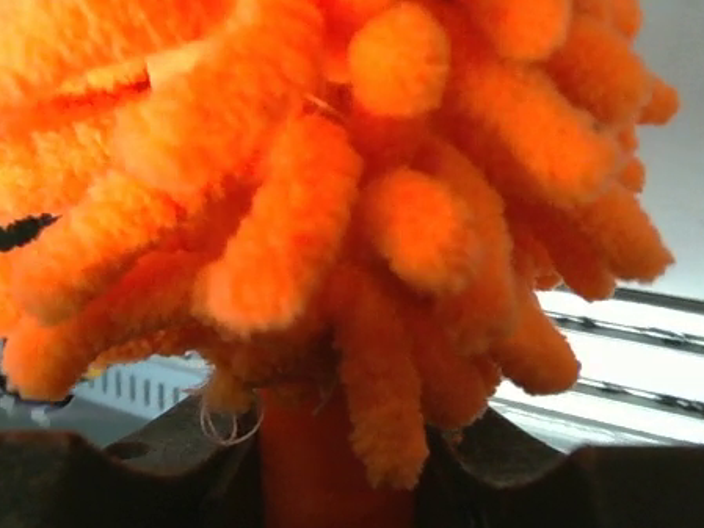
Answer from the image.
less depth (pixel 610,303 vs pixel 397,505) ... Pixel 397,505
